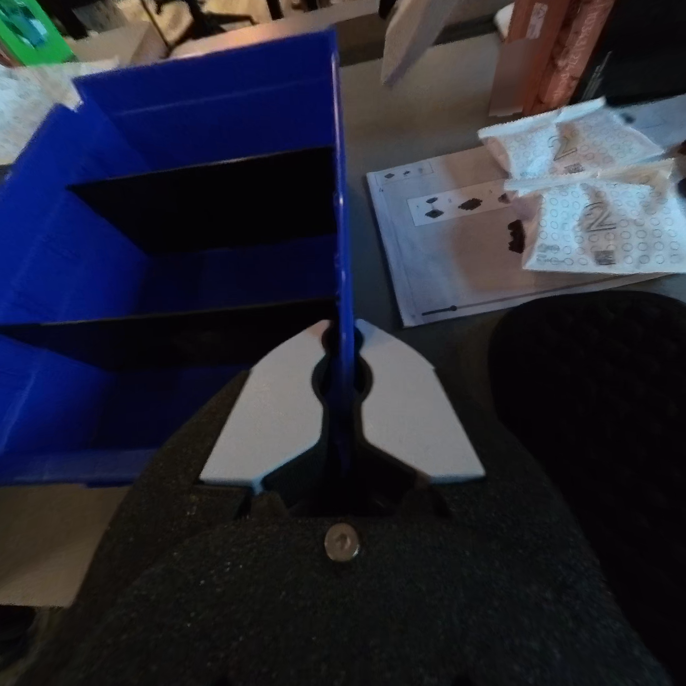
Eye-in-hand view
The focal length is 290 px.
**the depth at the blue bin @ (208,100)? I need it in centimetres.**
24.1

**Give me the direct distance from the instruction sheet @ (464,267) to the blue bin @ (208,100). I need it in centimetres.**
25.3

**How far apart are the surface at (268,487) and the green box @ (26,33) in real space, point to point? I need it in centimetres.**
72.7

